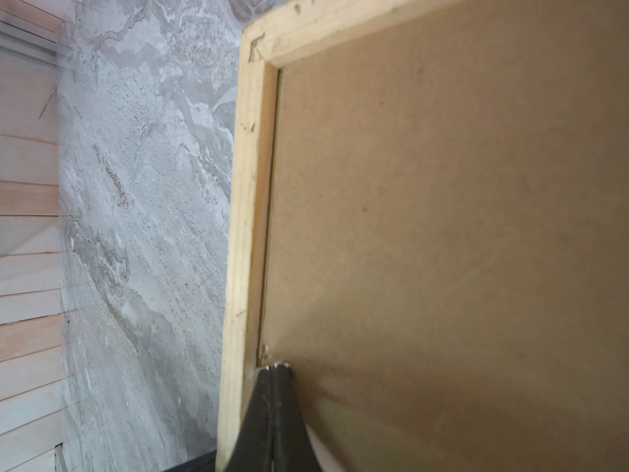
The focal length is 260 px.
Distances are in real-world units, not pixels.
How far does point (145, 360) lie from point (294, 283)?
0.18 m

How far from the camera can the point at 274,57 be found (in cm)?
8.9

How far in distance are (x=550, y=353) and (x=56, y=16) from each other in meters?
0.58

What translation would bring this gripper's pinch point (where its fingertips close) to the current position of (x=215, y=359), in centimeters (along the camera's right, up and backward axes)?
(-4.0, -1.7, -5.0)

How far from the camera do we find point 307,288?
9.1 centimetres

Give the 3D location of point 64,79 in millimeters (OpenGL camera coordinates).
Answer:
(-367, 217, -331)

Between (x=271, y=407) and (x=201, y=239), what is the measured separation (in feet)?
0.33

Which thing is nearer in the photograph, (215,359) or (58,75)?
(215,359)

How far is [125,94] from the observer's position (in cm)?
20.2

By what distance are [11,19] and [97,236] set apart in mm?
375

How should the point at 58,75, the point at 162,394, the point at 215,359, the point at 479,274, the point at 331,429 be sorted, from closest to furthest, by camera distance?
the point at 479,274
the point at 331,429
the point at 215,359
the point at 162,394
the point at 58,75

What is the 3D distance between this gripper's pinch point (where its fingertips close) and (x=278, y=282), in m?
0.03

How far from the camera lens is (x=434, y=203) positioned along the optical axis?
2.75 inches

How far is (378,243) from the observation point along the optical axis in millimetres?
77

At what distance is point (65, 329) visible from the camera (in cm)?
38.0

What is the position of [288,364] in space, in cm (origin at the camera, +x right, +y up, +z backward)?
(-1.0, -4.4, -9.6)

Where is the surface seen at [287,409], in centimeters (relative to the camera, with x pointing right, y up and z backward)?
(-0.8, -4.4, -7.2)

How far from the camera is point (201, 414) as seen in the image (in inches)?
6.06

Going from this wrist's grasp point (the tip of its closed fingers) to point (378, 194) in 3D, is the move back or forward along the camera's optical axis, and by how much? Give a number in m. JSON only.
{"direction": "back", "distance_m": 0.017}

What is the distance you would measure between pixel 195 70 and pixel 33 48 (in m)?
0.49

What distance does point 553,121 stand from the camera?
5.9 cm

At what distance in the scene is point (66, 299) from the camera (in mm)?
368

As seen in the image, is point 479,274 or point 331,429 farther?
point 331,429

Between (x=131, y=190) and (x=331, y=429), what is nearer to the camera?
(x=331, y=429)

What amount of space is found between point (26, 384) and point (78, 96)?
0.53 m

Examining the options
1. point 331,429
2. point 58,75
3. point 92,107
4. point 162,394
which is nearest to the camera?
point 331,429

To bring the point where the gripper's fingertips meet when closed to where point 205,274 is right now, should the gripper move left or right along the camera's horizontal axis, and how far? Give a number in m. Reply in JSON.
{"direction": "left", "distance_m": 0.048}
